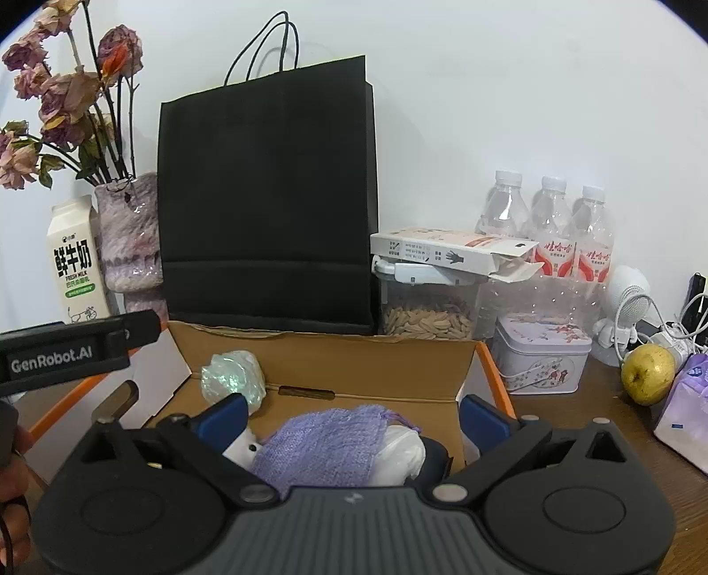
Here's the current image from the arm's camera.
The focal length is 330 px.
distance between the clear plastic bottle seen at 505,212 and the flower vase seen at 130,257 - 46.2 cm
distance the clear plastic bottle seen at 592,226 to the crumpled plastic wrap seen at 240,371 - 43.6 cm
